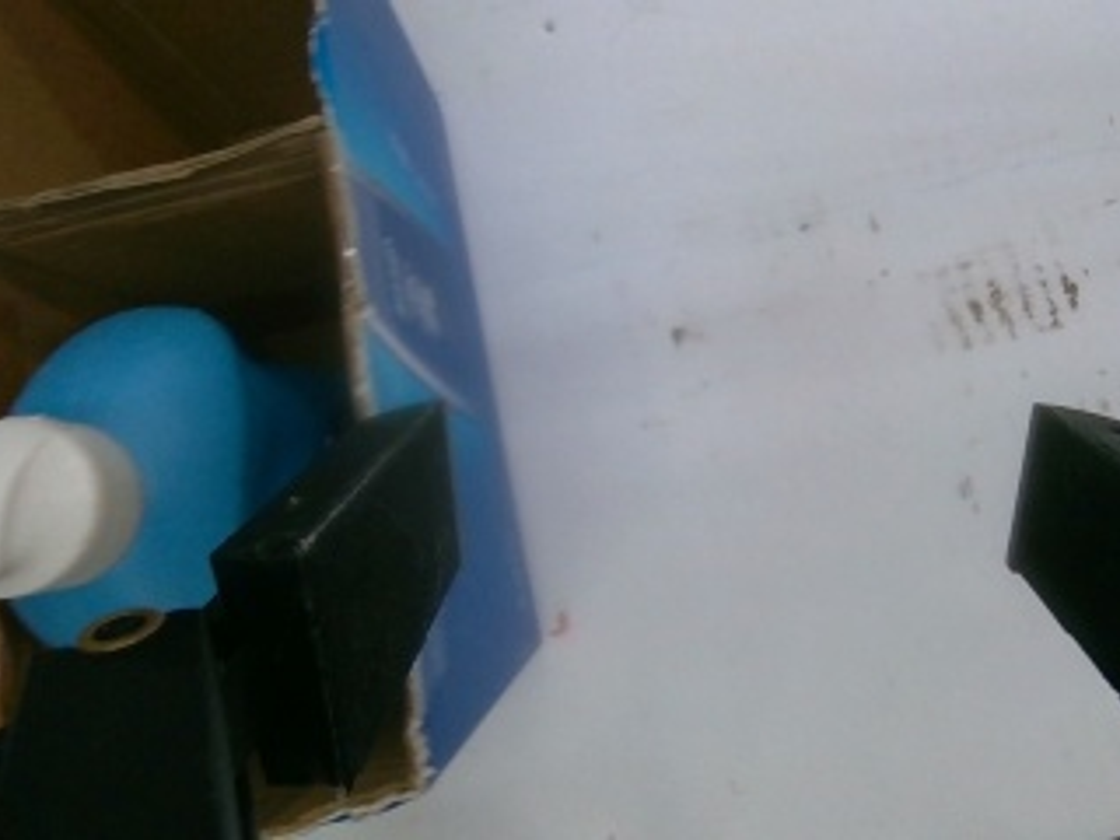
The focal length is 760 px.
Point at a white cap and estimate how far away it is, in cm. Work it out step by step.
Position in the image: (29, 484)
Endpoints: (31, 418), (31, 589)
Size in the image = 589 − 418 = 171 px
Physical size ≈ 3.0 cm
Distance = focal length × physical size ÷ size in the image = 760 × 3.0 ÷ 171 = 13.3 cm
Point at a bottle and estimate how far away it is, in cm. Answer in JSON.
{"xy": [85, 498], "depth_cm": 13.6}
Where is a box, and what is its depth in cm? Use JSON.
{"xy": [148, 173], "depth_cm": 17.0}
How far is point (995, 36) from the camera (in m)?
0.357
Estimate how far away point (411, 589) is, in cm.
8.8
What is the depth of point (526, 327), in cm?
33.6
